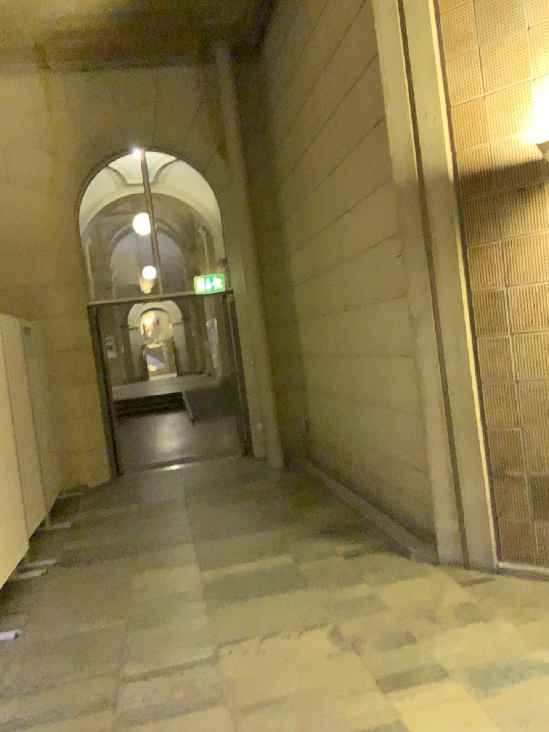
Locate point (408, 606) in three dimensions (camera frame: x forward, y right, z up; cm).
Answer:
(315, 70, -128)

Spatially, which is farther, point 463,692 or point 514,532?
point 514,532

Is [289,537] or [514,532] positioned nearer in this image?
[514,532]

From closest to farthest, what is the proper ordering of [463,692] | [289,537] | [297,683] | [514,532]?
[463,692]
[297,683]
[514,532]
[289,537]

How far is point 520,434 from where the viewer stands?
3.26 meters

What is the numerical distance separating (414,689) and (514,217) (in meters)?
2.27

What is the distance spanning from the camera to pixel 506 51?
312cm

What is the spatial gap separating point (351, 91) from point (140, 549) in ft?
12.4

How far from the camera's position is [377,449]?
487cm

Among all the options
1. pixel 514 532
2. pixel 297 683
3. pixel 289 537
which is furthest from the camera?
pixel 289 537

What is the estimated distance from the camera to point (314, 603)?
3.32 metres

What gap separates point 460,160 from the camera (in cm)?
333

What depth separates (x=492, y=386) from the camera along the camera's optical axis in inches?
132

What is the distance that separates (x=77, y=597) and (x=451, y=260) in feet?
9.91

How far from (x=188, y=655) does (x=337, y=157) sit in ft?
12.4

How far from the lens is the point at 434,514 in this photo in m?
3.62

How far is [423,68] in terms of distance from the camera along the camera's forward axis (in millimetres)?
3361

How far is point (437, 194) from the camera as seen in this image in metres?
3.39

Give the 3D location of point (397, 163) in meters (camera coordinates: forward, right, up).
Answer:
(3.51, 0.71, 1.12)

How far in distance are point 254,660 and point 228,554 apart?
1.50m

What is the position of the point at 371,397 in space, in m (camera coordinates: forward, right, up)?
(4.92, 0.79, -0.32)

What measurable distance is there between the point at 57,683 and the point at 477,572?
88.9 inches
